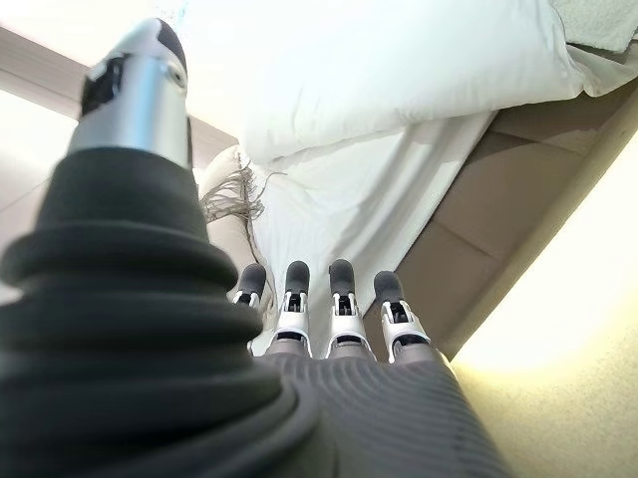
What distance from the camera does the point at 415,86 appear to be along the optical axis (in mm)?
579

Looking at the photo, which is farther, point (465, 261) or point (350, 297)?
point (465, 261)

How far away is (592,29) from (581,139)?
162mm

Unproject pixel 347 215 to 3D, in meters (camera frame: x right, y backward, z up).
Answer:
(0.115, -0.705, 0.006)

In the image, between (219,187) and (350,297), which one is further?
(219,187)

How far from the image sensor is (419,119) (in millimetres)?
595

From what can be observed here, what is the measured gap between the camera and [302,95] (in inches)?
33.49

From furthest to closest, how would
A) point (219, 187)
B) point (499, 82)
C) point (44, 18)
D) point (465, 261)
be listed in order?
point (44, 18) → point (219, 187) → point (465, 261) → point (499, 82)

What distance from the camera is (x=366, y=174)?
693mm

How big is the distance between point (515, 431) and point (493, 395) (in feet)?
0.220

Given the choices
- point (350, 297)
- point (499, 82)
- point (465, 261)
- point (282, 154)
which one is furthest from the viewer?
point (282, 154)

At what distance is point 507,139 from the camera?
0.604 meters

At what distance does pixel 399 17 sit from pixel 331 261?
515mm

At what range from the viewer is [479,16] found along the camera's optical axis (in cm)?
51.0

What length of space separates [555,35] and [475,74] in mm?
105

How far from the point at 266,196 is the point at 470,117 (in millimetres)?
763

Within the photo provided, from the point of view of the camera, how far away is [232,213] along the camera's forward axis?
4.462 feet

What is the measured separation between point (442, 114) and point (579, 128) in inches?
8.23

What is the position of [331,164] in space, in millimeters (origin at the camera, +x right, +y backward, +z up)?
(94, -835, 142)

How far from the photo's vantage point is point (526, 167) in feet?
1.878

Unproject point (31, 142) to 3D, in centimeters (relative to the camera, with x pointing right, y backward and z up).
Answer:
(-163.5, -200.9, 46.2)

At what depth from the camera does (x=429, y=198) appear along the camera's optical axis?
2.273ft

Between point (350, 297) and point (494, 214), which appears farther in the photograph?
point (494, 214)
